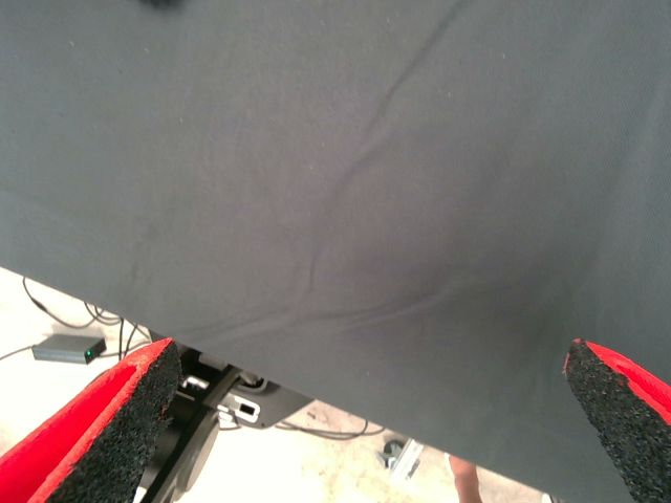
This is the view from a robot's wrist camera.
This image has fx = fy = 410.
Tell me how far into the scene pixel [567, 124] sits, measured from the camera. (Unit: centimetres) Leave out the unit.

21.7

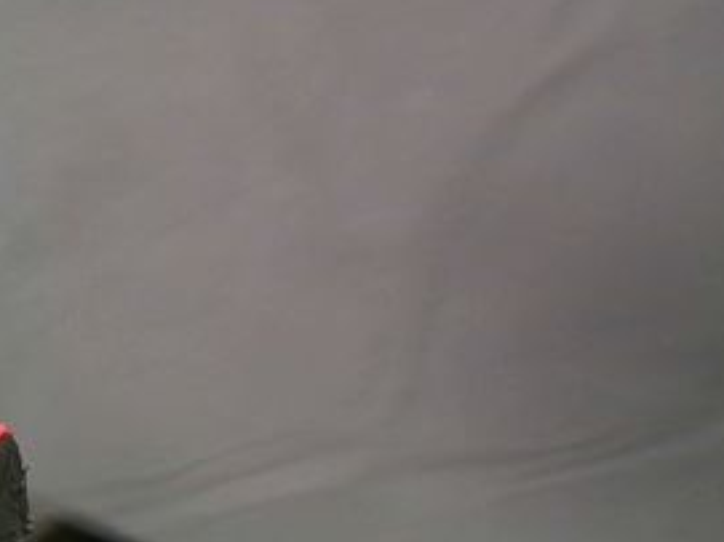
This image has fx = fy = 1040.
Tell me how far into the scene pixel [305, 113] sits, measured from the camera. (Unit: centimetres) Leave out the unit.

25.7

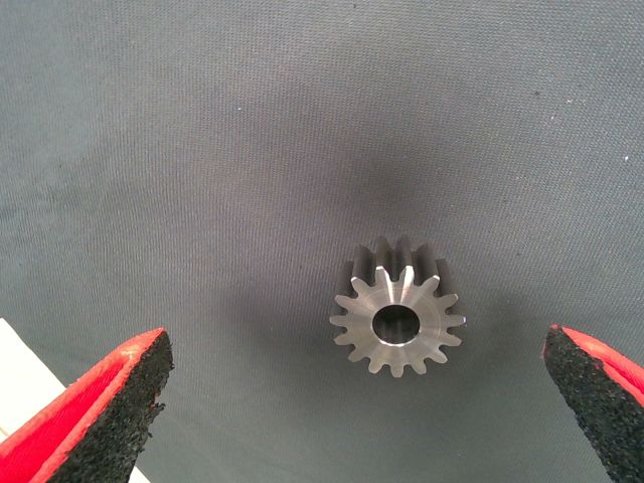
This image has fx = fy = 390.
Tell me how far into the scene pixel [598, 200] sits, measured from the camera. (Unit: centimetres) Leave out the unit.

12.5

